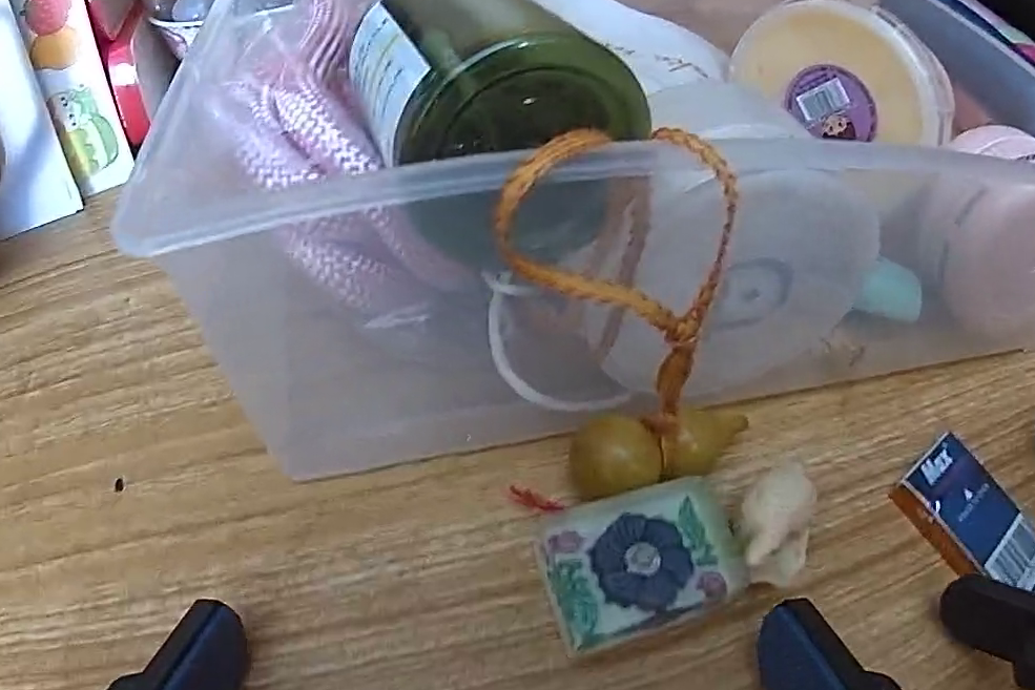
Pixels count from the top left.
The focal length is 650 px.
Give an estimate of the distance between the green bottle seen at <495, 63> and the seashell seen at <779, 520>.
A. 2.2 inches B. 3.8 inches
B
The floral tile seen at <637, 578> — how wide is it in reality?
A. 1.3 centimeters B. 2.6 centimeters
B
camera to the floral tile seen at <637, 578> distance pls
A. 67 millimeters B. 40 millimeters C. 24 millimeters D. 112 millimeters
D
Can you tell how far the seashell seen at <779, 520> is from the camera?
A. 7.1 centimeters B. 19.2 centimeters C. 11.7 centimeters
C
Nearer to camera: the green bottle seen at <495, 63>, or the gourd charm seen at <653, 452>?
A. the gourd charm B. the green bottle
B
